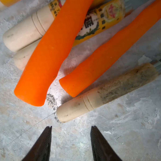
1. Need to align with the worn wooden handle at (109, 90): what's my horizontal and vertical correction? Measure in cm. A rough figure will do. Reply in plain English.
You'd go 5 cm right and 3 cm up.
